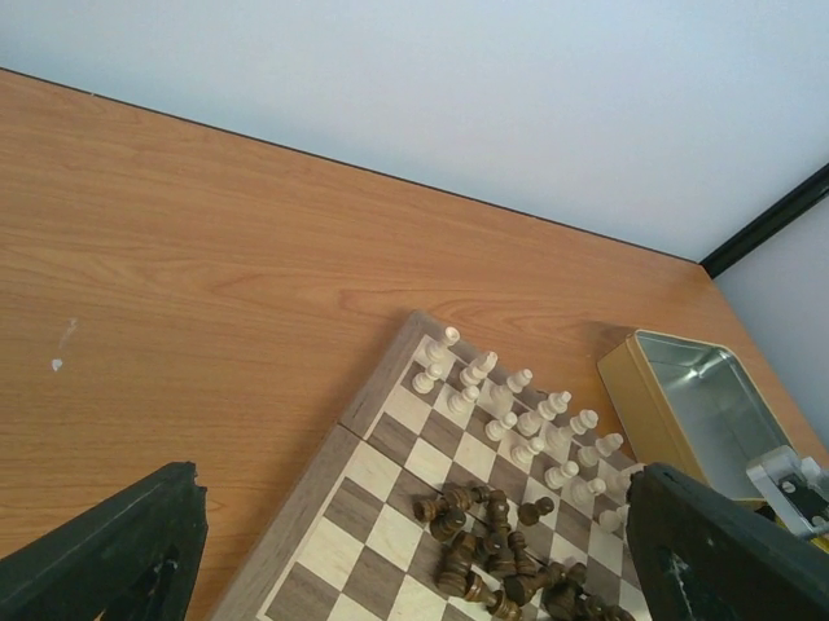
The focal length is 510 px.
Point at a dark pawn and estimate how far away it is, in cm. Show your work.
Pixel: (450, 523)
Opposite edges: (432, 535), (465, 513)
Apparent size = √((465 - 432)² + (535 - 513)²) = 40 px
Actual size ≈ 2.5 cm
Distance = focal length × actual size / apparent size = 510 × 2.5 / 40 = 31.9 cm
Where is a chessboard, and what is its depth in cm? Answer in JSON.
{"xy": [346, 553], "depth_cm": 29.4}
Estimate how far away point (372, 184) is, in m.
0.575
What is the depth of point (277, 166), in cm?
52.0
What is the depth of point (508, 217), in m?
0.670
